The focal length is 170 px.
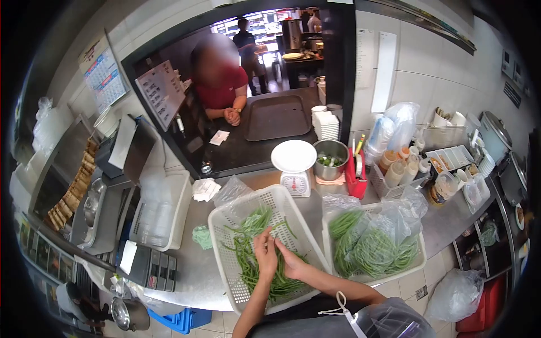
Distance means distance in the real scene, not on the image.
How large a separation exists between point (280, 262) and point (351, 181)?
1.390 feet

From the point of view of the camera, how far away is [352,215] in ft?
1.529

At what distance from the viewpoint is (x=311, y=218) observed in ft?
2.250

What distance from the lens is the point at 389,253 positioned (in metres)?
0.371

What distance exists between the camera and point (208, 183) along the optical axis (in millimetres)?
763

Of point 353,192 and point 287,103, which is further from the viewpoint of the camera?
point 287,103

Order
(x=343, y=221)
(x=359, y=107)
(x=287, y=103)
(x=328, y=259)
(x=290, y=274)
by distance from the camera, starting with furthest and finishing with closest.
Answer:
(x=287, y=103), (x=359, y=107), (x=343, y=221), (x=328, y=259), (x=290, y=274)

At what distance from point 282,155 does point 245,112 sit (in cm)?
62.1

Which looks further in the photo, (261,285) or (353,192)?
(353,192)

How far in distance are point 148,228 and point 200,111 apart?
2.541ft

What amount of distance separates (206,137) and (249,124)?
10.13 inches

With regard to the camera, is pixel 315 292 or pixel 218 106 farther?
pixel 218 106

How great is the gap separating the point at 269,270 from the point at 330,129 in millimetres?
583

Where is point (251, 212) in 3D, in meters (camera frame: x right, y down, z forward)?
(-0.090, 0.146, 0.618)

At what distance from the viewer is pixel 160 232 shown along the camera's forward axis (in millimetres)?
561

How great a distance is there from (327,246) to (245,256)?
0.955 feet

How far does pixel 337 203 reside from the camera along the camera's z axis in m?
0.461

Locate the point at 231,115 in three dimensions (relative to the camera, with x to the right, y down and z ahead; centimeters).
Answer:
(-25.9, -32.9, 95.5)

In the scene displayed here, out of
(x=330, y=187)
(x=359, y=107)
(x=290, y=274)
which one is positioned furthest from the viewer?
(x=330, y=187)

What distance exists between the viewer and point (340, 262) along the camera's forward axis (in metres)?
0.463

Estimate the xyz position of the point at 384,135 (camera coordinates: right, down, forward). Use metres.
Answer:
(0.399, -0.134, 0.540)

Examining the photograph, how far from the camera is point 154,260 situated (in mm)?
450

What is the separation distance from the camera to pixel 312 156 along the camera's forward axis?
0.594 meters
